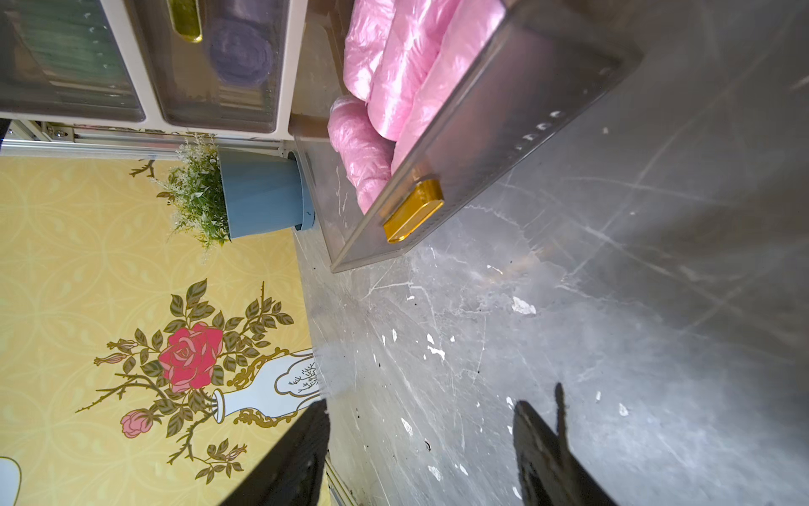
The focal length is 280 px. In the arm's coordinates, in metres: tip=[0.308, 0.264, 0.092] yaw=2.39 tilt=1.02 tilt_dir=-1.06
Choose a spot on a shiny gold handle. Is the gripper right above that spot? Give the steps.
Shiny gold handle: at (422, 203)
Where the gripper would land: (562, 344)
Gap right in the image ≈ -0.040 m
Gap up in the image ≈ 0.064 m
Image right, in the arm's axes = (cos(yaw), sin(yaw)) = (cos(2.39), sin(2.39)) = (-0.731, 0.683)
Image up, in the arm's axes = (-sin(yaw), cos(yaw)) = (-0.683, -0.731)
Move = gap right × image right + gap up × image up = -0.040 × (-0.731, 0.683) + 0.064 × (-0.683, -0.731) = (-0.014, -0.074) m
New position = tip + move = (0.308, 0.264) + (-0.014, -0.074) = (0.294, 0.190) m
Distance to move = √((-0.014)² + (-0.074)²) = 0.075 m
Lined up (within 0.02 m)? 0.075 ≥ 0.02, so no
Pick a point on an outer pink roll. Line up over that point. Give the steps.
Outer pink roll: at (422, 18)
Where the gripper would land: (562, 344)
Gap right in the image ≈ -0.047 m
Gap up in the image ≈ 0.138 m
Image right, in the arm's axes = (cos(yaw), sin(yaw)) = (cos(2.39), sin(2.39)) = (-0.731, 0.683)
Image up, in the arm's axes = (-sin(yaw), cos(yaw)) = (-0.683, -0.731)
Move = gap right × image right + gap up × image up = -0.047 × (-0.731, 0.683) + 0.138 × (-0.683, -0.731) = (-0.060, -0.133) m
New position = tip + move = (0.308, 0.264) + (-0.060, -0.133) = (0.248, 0.131) m
Distance to move = √((-0.060)² + (-0.133)²) = 0.146 m
Lined up before moving (within 0.02 m)? 0.146 ≥ 0.02, so no
